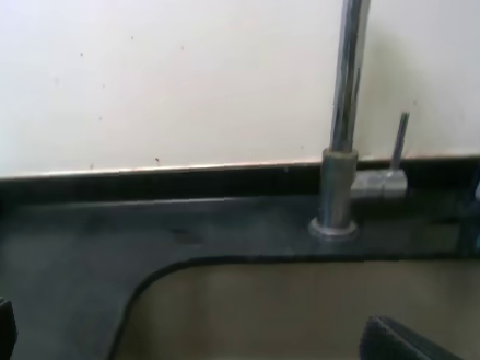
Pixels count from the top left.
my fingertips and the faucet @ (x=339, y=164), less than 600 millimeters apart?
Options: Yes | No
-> Yes
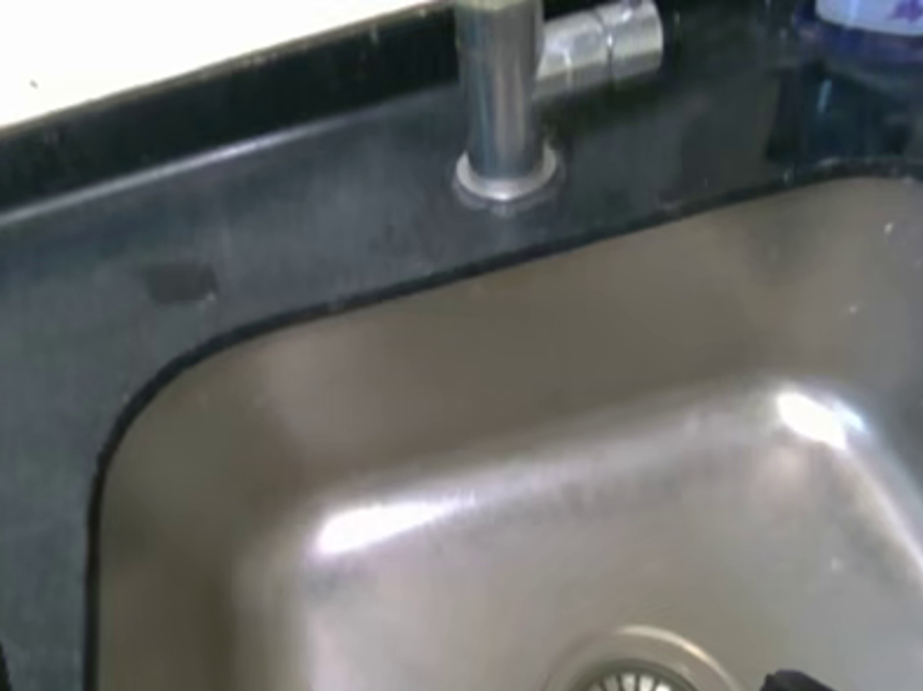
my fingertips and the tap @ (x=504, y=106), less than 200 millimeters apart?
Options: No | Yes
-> No
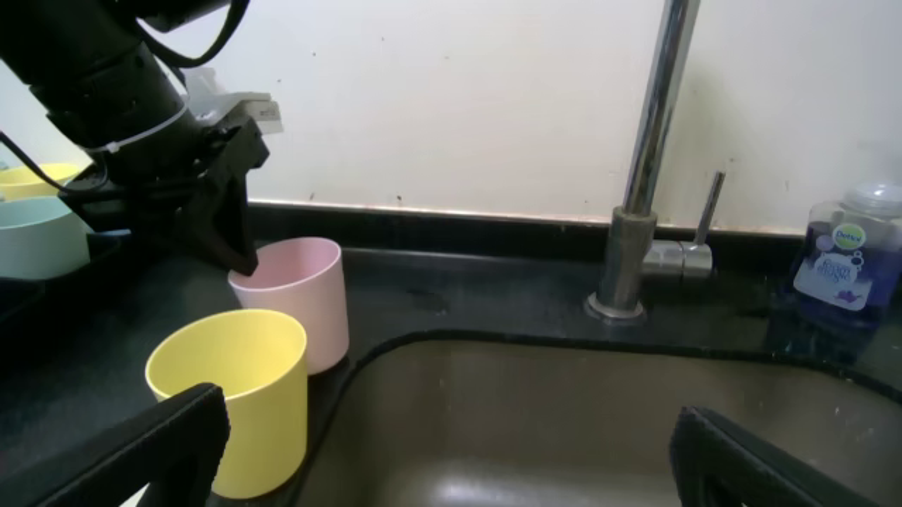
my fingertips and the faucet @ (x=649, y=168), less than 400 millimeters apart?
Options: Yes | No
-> Yes
